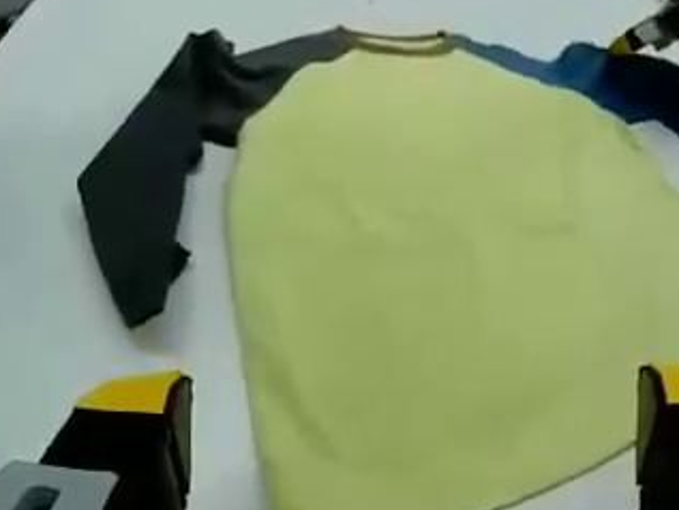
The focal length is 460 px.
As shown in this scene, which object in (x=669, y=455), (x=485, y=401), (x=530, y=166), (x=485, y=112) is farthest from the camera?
(x=485, y=112)

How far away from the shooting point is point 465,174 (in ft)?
0.98

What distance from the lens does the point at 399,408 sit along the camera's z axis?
7.41 inches

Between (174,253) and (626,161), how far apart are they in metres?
0.36

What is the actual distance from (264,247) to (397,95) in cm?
19.2

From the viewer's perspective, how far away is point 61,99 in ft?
1.05

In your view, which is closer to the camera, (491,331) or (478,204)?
(491,331)

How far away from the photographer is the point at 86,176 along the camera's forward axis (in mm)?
238

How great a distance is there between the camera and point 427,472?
169 millimetres

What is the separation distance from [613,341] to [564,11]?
68.4cm

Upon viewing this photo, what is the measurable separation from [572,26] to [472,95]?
1.285ft

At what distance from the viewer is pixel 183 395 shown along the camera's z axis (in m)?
0.10

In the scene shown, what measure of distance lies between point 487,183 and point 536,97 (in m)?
0.16

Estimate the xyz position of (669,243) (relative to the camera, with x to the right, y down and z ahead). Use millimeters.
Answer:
(235, 2, 266)

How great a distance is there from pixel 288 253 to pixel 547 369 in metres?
0.14

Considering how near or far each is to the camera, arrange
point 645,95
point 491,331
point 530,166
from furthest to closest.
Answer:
point 645,95 > point 530,166 > point 491,331

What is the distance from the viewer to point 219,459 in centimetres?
16.7

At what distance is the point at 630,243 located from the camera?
264 millimetres

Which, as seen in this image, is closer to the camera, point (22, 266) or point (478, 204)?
point (22, 266)

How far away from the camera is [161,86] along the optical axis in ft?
0.97

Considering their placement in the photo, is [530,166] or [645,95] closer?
[530,166]

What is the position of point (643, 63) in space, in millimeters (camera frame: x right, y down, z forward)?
(340, -204, 392)

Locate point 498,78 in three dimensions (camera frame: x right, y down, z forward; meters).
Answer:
(0.154, -0.170, 0.399)
